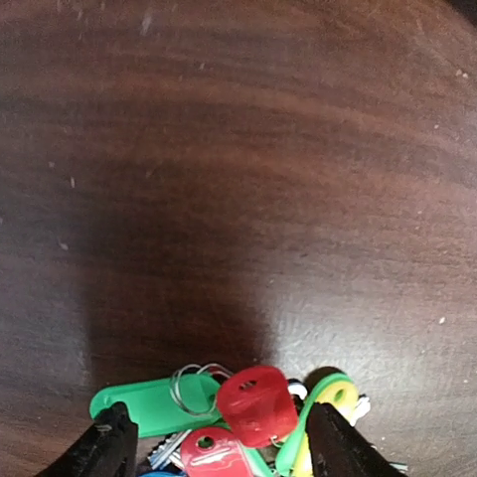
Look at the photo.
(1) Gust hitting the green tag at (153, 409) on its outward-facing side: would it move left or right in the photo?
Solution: right
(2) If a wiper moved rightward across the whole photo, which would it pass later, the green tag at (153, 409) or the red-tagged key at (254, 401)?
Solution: the red-tagged key
